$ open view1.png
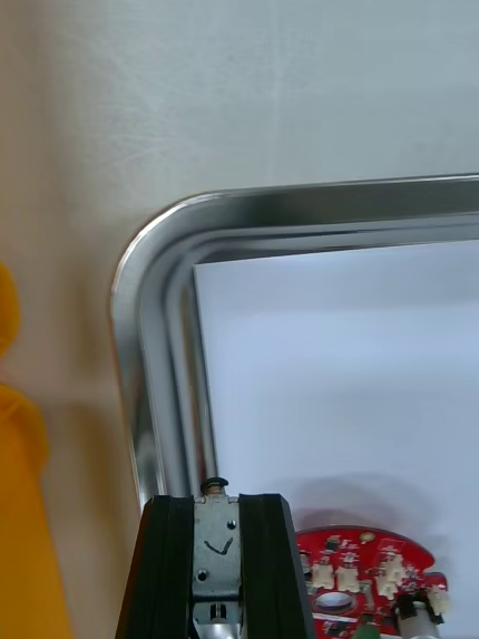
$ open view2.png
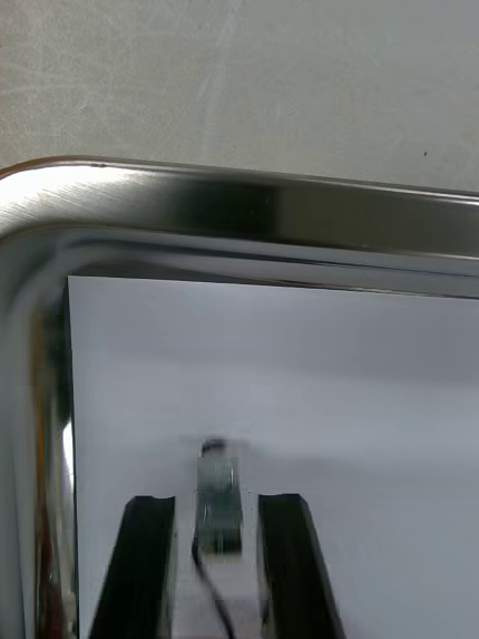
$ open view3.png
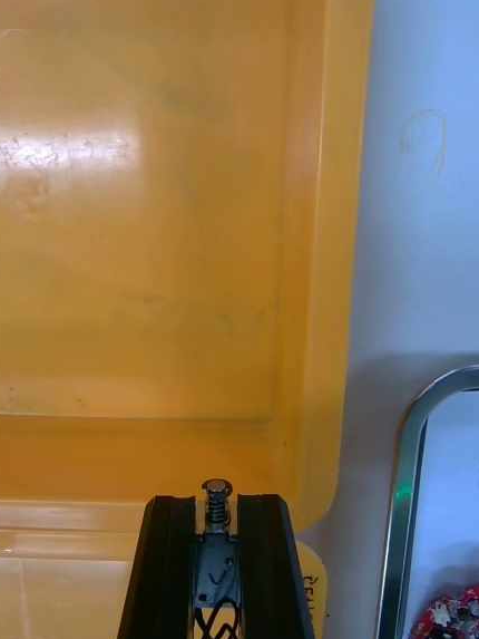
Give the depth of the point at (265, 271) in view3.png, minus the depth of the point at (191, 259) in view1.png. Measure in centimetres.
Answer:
6.9 centimeters
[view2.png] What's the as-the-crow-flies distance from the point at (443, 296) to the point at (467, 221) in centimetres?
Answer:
3.7 centimeters
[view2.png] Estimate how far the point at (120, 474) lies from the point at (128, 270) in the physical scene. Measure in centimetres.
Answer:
5.8 centimeters
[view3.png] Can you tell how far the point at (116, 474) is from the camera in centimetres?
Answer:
20.3 centimeters
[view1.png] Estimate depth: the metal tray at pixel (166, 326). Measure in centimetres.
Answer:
15.9 centimeters
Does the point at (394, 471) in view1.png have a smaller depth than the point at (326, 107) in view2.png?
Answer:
no
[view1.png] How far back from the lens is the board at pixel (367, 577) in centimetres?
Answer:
19.8 centimeters
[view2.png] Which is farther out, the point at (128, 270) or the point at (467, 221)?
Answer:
the point at (128, 270)
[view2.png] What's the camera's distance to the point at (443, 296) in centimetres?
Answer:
11.1 centimeters
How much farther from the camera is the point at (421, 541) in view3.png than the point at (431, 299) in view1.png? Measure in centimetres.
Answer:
10.2 centimeters
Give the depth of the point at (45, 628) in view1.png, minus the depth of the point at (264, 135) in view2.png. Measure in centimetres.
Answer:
8.3 centimeters
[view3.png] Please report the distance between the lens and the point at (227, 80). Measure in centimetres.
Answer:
20.2 centimeters
